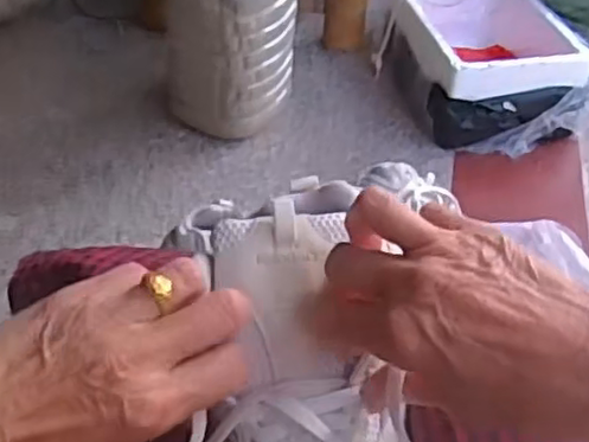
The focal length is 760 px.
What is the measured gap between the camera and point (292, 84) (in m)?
1.369

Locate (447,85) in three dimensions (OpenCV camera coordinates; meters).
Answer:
(0.244, -0.215, 1.185)

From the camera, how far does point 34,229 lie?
3.622 ft

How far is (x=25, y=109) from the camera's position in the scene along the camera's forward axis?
132.6cm

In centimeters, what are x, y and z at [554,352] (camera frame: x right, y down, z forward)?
(9.7, 4.9, 28.6)

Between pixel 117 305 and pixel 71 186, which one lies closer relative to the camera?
pixel 117 305

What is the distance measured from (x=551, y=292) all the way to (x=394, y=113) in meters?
1.064

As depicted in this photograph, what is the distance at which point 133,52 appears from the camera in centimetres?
143.3

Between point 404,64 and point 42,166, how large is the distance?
2.078ft

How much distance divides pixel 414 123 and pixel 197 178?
15.48 inches

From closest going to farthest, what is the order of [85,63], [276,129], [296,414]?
[296,414], [276,129], [85,63]

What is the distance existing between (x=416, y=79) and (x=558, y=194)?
0.306 metres

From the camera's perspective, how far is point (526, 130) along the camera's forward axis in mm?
1230

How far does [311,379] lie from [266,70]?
2.900 ft

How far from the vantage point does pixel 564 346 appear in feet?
0.937

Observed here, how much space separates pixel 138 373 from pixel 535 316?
0.156 m

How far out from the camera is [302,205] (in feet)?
1.377

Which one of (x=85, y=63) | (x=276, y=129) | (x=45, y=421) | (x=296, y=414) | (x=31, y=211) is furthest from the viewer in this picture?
(x=85, y=63)

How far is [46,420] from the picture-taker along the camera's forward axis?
298mm

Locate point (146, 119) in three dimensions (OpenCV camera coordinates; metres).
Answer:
(-0.251, -0.174, 1.291)

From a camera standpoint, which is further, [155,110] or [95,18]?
[95,18]

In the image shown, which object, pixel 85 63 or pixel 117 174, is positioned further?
pixel 85 63

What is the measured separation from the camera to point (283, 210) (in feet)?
1.273
